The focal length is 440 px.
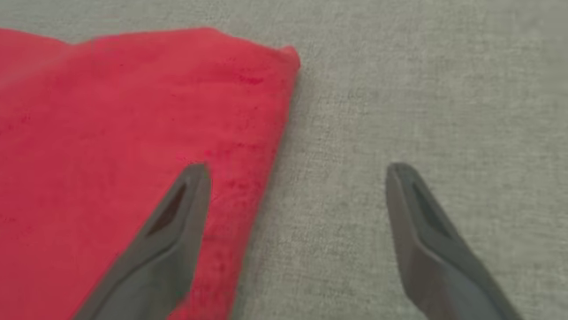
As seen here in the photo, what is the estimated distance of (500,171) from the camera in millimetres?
138

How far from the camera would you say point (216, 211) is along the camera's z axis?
0.424 ft

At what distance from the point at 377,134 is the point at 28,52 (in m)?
0.163

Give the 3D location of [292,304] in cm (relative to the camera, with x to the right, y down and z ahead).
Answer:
(0.2, 4.2, 13.0)

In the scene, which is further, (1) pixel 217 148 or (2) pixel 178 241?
(1) pixel 217 148

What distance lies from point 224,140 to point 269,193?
0.083ft

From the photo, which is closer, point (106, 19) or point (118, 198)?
point (118, 198)

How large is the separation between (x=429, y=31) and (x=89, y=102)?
13.9cm

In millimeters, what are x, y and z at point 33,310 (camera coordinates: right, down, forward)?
(-68, 41, 120)

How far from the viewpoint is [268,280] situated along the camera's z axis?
0.445ft

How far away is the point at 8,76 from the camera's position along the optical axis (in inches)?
6.71

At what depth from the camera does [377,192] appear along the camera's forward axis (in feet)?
0.470

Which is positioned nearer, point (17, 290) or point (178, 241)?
point (178, 241)

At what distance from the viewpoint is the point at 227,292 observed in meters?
0.126

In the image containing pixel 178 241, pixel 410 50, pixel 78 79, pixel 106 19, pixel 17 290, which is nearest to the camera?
pixel 178 241

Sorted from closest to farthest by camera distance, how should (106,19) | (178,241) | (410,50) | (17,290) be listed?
(178,241), (17,290), (410,50), (106,19)

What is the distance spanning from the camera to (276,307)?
0.131m

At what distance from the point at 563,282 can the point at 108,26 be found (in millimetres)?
243

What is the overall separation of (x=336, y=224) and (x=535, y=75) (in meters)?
0.093

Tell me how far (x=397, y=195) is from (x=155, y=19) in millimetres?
191

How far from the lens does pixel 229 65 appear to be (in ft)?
0.506

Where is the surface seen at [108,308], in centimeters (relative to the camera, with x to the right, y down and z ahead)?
(-2.7, 2.3, 6.8)

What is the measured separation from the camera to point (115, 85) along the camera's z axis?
0.507ft
